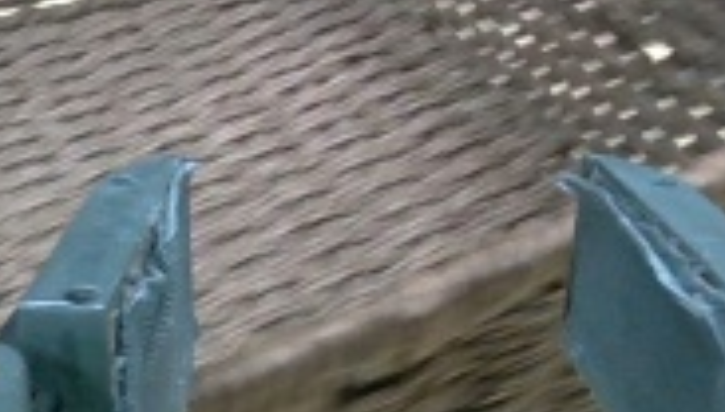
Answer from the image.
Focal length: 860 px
What is the depth value of the spot at pixel (x=366, y=227)? About 275 mm.
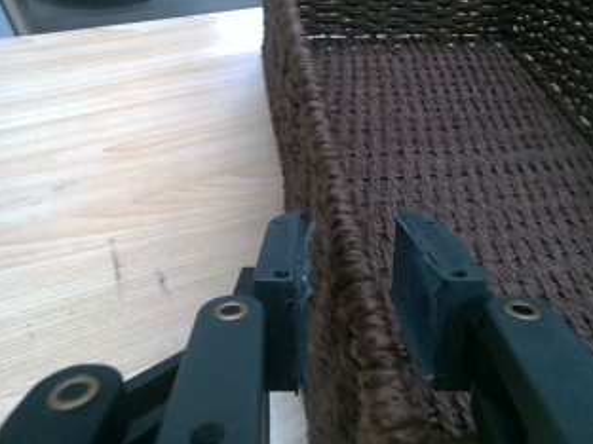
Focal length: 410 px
What is the depth value of the spot at pixel (x=204, y=133)? About 307 mm.
